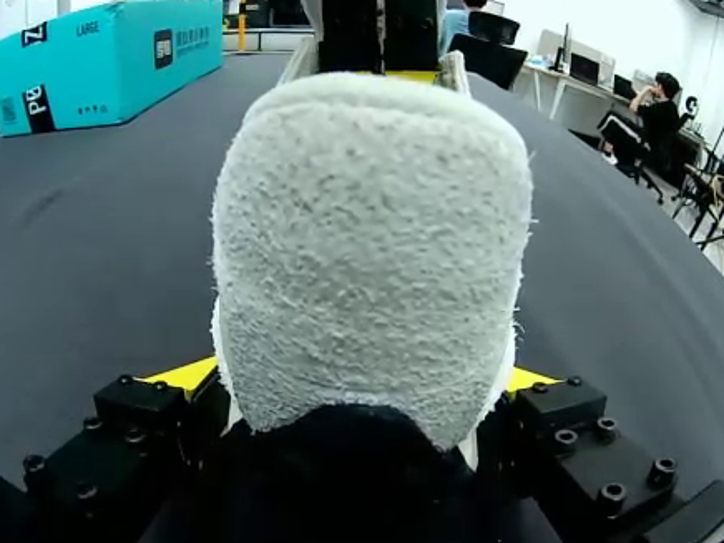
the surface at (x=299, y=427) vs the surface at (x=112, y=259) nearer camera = the surface at (x=299, y=427)
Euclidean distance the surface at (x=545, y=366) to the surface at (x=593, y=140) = 431.9 centimetres
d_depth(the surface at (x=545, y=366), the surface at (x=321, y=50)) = 2.5 centimetres
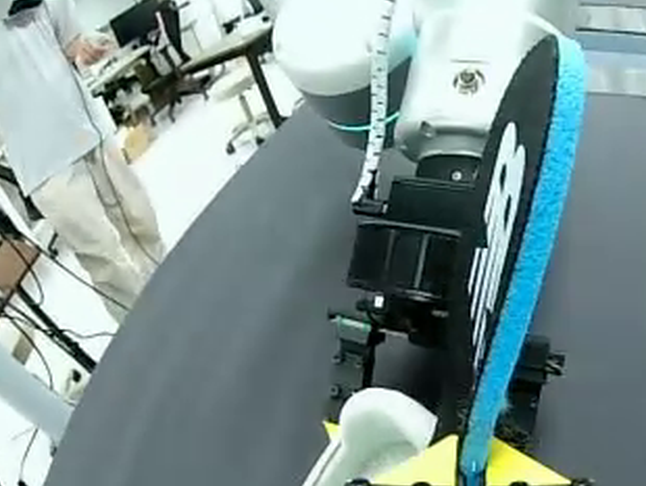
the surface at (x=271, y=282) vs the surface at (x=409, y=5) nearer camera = the surface at (x=409, y=5)
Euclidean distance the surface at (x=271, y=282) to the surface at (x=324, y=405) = 16.1 centimetres
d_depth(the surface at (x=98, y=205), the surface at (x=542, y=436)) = 109.1 centimetres
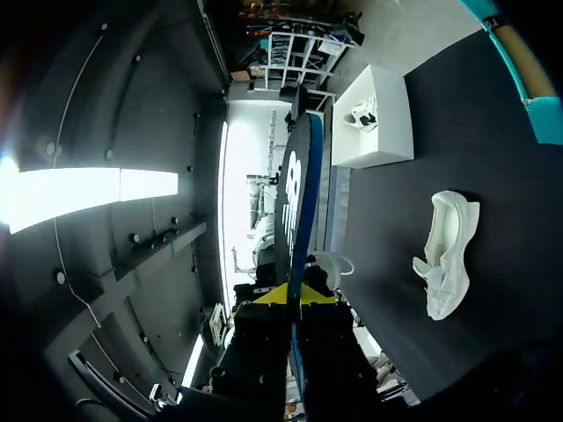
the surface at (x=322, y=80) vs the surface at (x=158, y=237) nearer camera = the surface at (x=158, y=237)
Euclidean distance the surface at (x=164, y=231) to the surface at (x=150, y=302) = 150.4 centimetres
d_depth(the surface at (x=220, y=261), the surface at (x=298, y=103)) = 184.6 centimetres
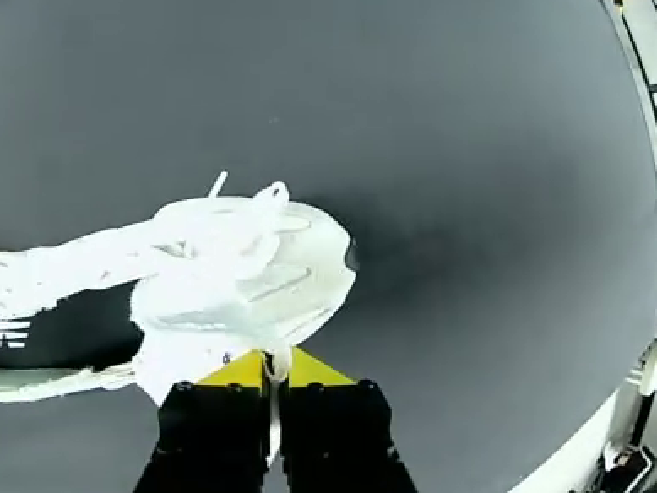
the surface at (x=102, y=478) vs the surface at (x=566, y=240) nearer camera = the surface at (x=102, y=478)
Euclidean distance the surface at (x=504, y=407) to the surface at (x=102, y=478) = 38.7 centimetres
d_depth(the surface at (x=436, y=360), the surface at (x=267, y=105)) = 5.5 centimetres
